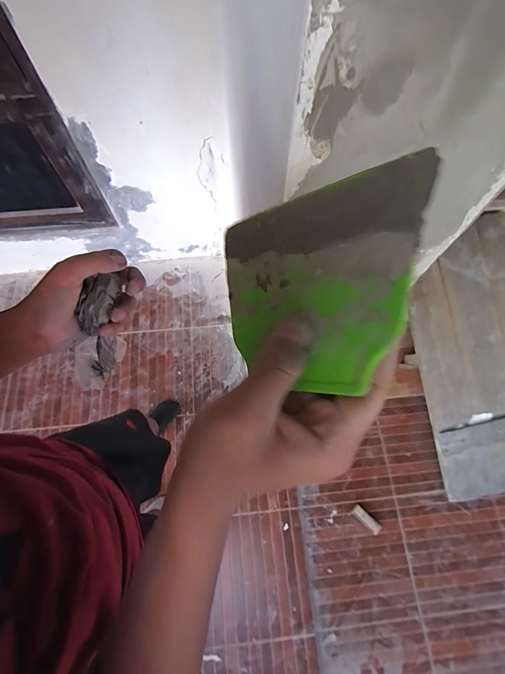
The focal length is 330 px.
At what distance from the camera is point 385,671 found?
113.9cm

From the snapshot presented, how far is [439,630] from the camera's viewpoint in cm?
117.1

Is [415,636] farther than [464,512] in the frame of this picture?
No

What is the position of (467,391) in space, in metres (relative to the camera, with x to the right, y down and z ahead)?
(0.862, 0.217, 1.329)

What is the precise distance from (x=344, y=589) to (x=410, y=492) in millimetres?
439

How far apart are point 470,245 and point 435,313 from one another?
316 millimetres

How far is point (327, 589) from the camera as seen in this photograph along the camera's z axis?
4.035ft

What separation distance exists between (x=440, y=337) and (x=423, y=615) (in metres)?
1.02

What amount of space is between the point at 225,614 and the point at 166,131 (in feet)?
5.54

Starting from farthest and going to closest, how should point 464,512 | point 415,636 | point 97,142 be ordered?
point 464,512, point 415,636, point 97,142

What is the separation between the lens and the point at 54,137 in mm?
1010

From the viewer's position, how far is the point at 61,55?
2.695 ft

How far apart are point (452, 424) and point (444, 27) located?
1461mm

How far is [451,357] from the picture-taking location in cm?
132.0

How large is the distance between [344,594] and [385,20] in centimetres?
155.6

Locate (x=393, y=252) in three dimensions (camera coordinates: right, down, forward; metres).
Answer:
(0.061, -0.037, 0.143)

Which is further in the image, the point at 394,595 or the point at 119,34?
the point at 394,595

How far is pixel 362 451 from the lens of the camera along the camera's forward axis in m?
1.41

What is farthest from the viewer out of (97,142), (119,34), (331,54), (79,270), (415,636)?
(415,636)

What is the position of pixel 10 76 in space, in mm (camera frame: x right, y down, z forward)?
(-616, -664, 843)

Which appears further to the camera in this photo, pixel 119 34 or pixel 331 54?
pixel 119 34

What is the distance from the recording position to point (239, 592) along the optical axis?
1.22m

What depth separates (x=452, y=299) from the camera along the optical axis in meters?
1.38
